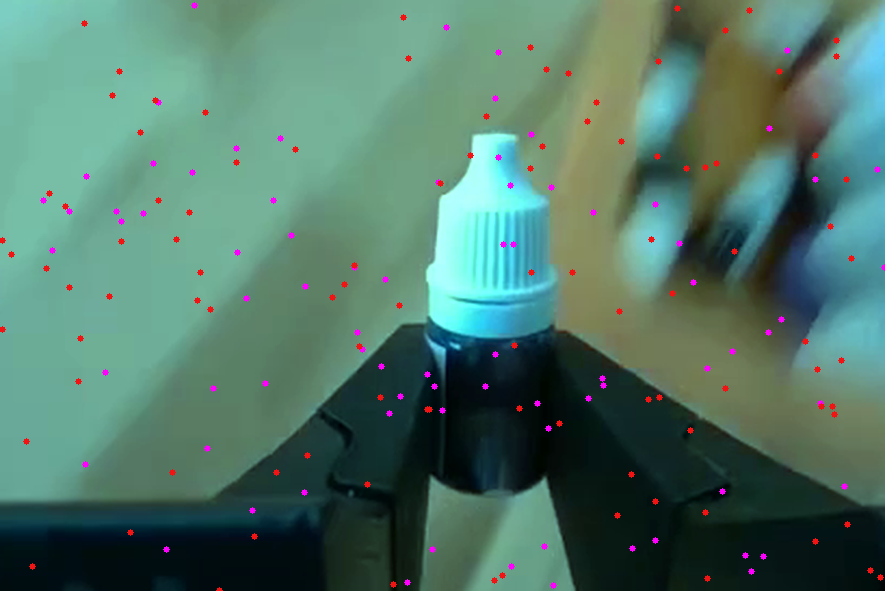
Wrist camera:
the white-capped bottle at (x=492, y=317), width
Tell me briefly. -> Probably around 17 millimetres.
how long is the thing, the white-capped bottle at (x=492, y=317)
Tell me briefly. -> Maybe 47 millimetres.
